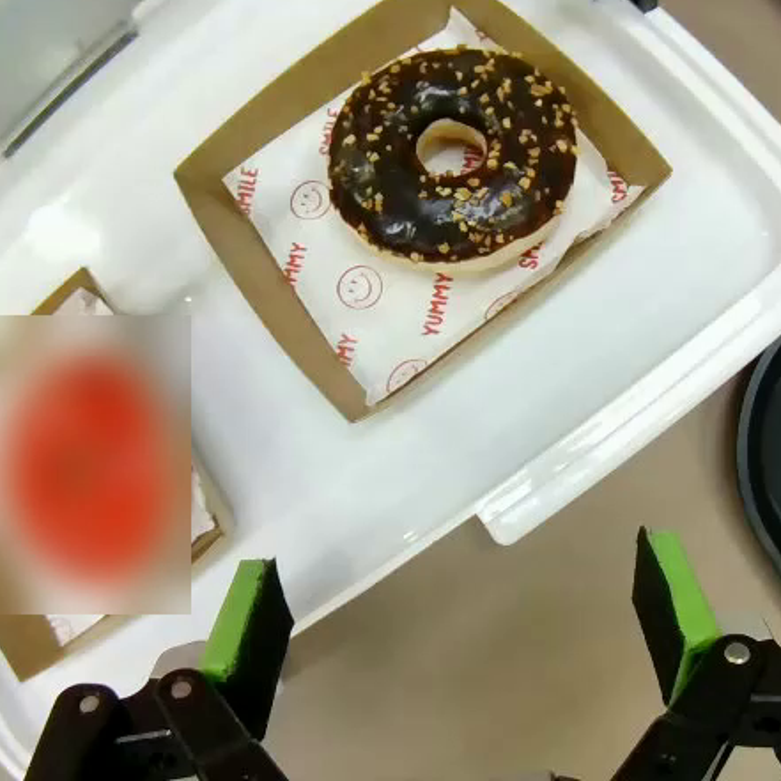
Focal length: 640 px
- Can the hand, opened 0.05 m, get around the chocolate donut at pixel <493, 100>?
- Nope.
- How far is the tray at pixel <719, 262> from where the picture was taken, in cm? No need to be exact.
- 22 cm.
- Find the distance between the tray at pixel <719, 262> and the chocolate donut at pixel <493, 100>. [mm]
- 104 mm.
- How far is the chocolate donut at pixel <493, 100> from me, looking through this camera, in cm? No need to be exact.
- 22 cm.
